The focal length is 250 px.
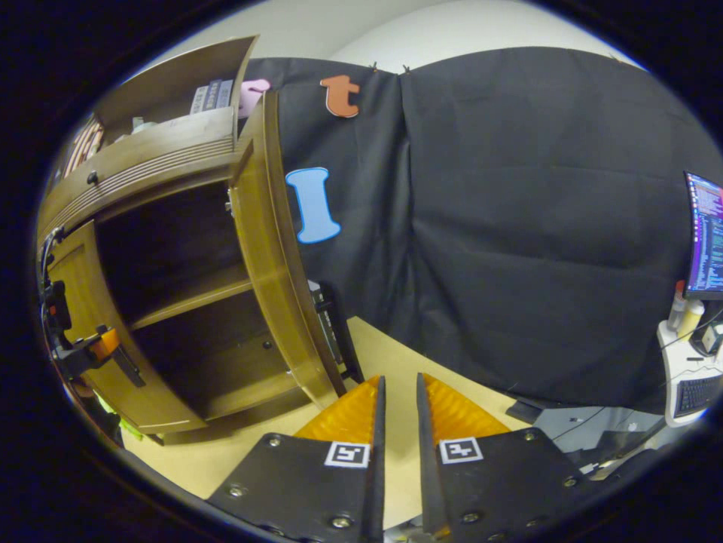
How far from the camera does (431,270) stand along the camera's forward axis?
98.3 cm

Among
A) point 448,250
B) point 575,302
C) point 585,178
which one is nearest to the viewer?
point 585,178

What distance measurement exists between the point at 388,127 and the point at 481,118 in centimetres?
43.2

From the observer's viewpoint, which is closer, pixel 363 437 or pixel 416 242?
pixel 363 437

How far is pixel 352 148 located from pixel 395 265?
0.593m

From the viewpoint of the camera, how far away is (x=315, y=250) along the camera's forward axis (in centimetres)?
87.0

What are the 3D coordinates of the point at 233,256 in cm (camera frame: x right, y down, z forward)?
(-36.3, -5.0, 61.5)

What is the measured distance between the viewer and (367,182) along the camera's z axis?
35.81 inches

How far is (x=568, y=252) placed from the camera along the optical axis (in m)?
0.526

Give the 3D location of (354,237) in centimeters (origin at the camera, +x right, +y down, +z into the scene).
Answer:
(-2.9, -14.3, 90.4)

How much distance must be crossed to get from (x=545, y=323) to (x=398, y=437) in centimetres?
64.7

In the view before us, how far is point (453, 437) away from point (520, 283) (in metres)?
0.789

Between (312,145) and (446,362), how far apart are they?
1.237 metres

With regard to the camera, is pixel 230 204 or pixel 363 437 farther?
pixel 230 204

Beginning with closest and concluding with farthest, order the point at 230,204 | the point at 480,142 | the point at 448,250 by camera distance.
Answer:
the point at 230,204, the point at 480,142, the point at 448,250

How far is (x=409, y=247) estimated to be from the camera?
102.5 cm

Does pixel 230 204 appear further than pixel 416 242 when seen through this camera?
No

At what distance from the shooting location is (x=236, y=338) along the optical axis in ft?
2.097

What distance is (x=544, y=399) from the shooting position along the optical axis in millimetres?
629

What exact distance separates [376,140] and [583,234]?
0.903m

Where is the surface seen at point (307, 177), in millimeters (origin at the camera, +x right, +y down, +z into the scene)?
(-205, -385, 808)

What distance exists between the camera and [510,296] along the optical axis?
71.8 cm

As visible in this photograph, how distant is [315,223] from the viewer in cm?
84.0
